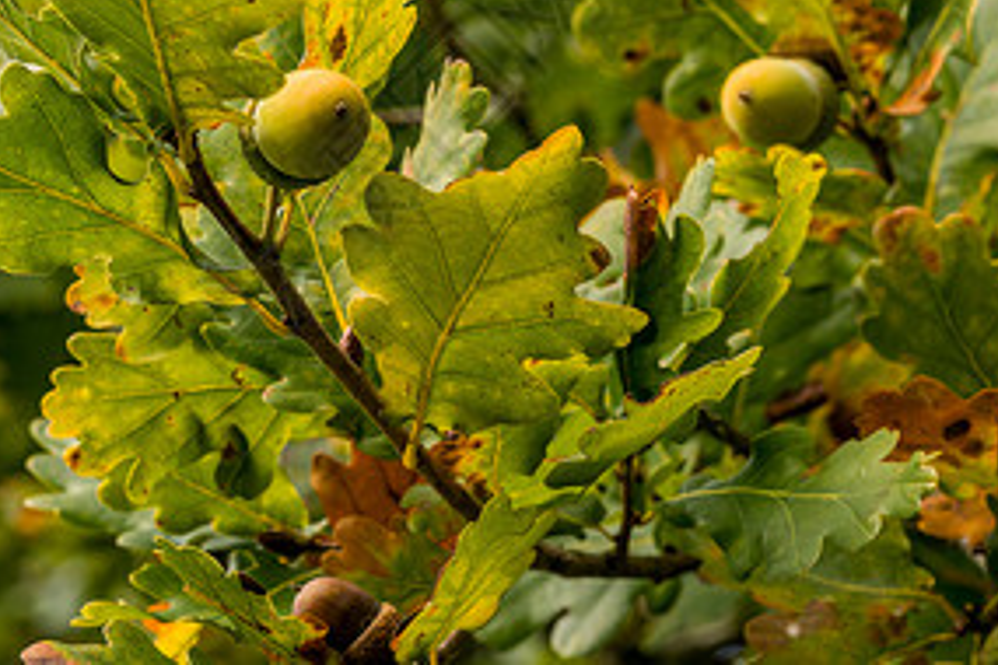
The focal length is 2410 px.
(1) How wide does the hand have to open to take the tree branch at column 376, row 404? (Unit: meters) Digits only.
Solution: 0.004
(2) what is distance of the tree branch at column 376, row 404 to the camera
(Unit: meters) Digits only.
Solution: 0.427
